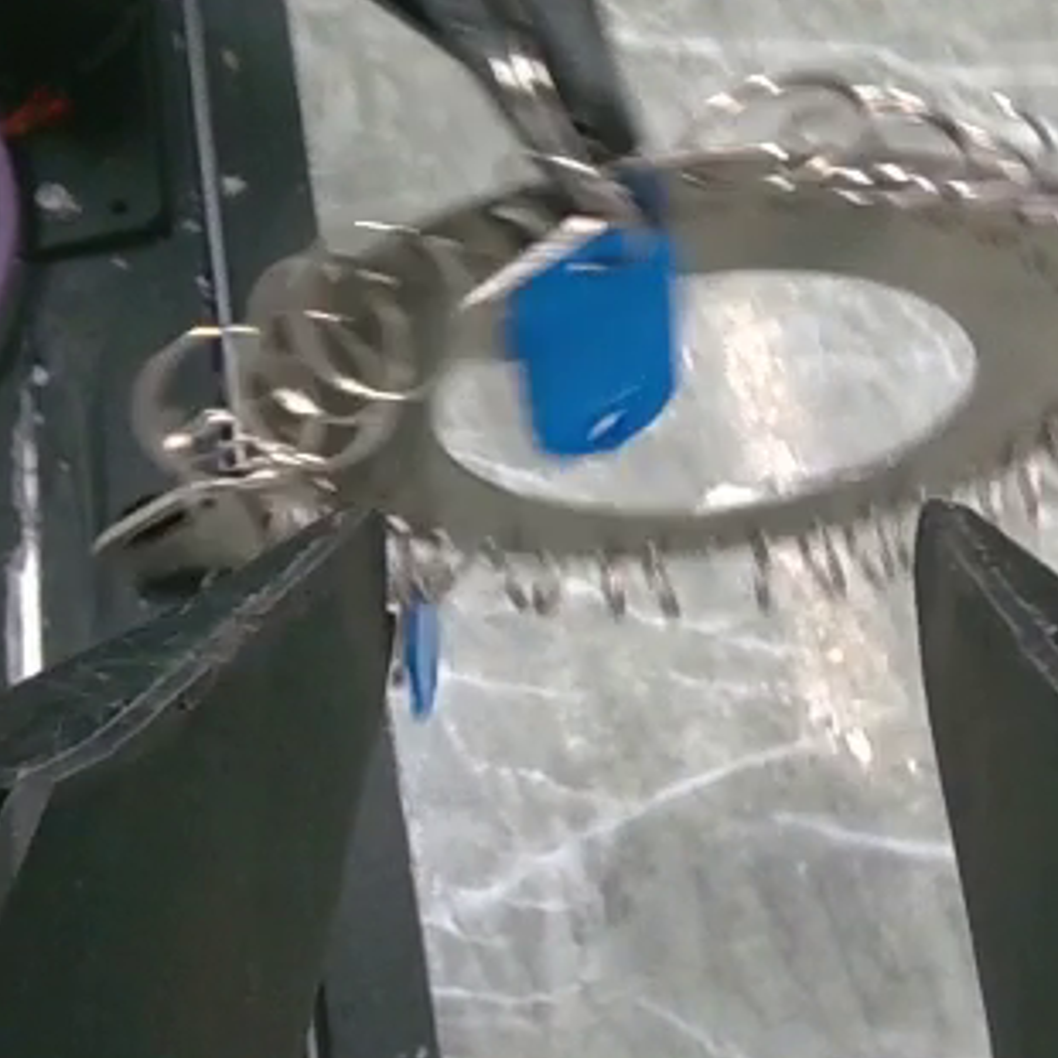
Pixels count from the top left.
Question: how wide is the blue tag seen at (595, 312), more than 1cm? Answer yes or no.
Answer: Yes.

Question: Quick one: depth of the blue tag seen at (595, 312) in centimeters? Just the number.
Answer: 16

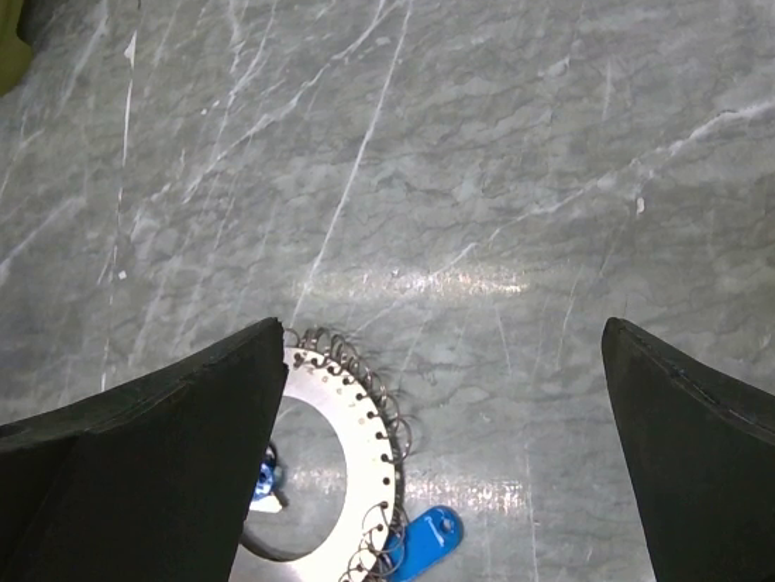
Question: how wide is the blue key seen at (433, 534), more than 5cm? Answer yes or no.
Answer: No.

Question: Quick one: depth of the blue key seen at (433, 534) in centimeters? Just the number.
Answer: 27

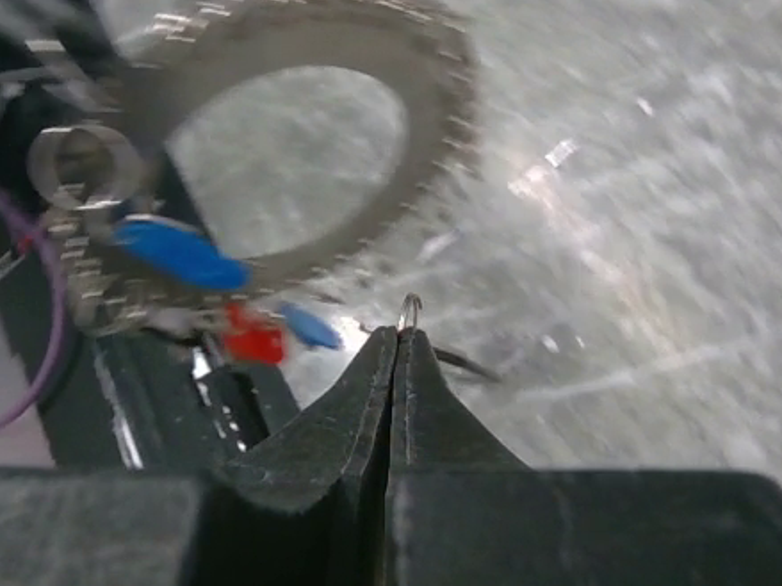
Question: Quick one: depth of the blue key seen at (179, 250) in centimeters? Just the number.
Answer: 21

